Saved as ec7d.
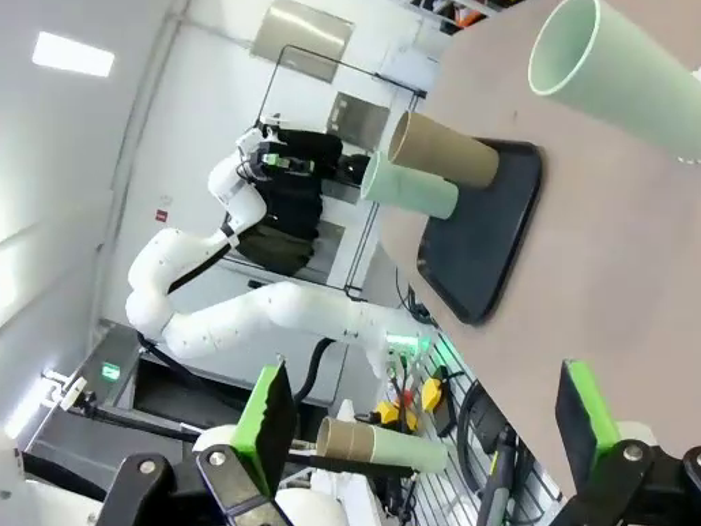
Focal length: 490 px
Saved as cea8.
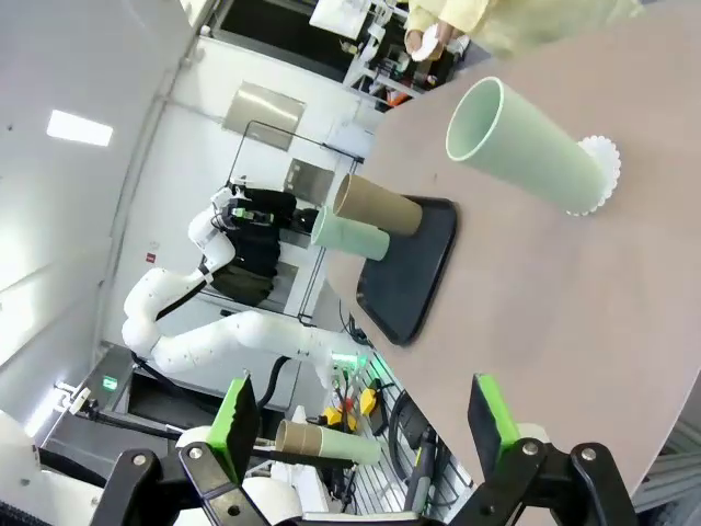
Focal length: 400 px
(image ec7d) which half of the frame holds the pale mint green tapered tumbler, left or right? right
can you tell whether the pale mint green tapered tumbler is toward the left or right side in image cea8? right
